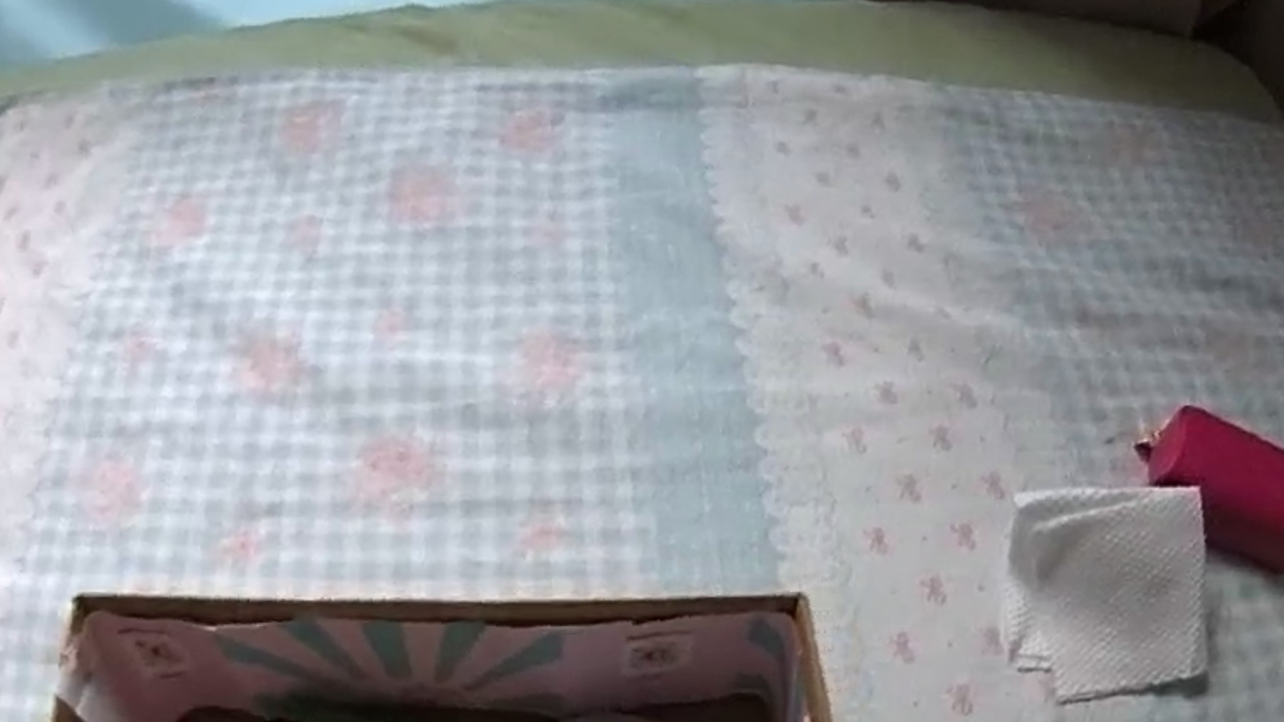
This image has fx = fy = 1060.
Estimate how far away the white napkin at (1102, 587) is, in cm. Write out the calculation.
Physical size ≈ 10.6 cm
Opposite edges: (1098, 490), (1108, 693)
Apparent size = √((1108 − 1098)² + (693 − 490)²) = 203 px
Distance = focal length × physical size ÷ apparent size = 1060 × 10.6 ÷ 203 = 55.3 cm
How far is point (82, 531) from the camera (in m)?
0.483
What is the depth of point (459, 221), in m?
0.640
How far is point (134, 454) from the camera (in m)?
0.515
